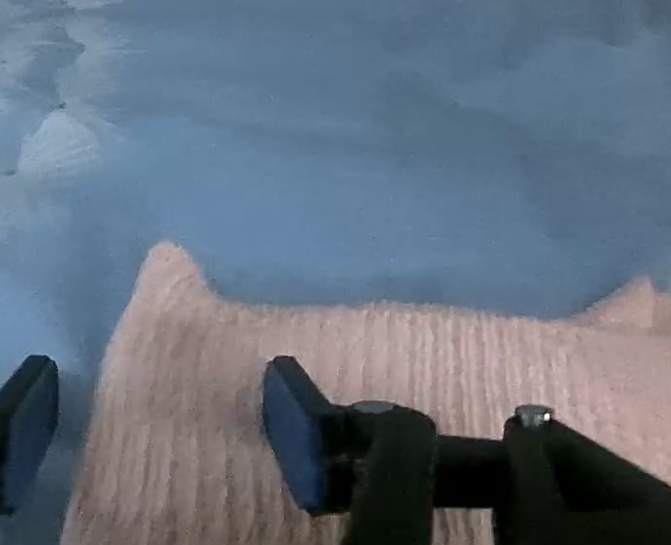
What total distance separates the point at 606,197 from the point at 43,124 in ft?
0.65

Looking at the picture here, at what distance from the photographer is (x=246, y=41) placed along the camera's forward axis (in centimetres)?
26.0

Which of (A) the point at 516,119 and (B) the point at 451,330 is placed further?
(A) the point at 516,119

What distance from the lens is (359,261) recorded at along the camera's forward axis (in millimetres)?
216

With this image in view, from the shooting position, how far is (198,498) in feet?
0.48

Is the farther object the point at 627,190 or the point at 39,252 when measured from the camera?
the point at 627,190

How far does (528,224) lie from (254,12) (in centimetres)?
13.2

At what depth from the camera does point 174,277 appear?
0.18 meters

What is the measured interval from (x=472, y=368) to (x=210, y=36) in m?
0.15

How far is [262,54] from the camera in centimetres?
25.7

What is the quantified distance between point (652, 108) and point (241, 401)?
23.3cm

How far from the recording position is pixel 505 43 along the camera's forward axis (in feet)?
0.98

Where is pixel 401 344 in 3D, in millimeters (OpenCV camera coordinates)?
(17, 19, 188)

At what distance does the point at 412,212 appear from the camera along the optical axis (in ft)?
0.76

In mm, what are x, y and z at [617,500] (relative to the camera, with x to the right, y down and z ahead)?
(38, 30, 88)

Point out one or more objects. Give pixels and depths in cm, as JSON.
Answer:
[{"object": "pink knit garment", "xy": [407, 373], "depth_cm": 18.3}]

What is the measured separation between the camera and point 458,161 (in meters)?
0.25
